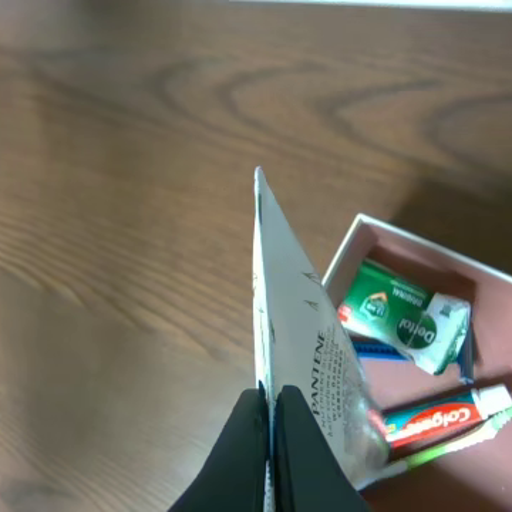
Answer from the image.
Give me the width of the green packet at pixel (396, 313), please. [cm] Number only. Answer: 4.6
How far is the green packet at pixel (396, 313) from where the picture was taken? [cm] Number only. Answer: 33.5
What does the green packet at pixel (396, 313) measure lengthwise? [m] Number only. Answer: 0.088
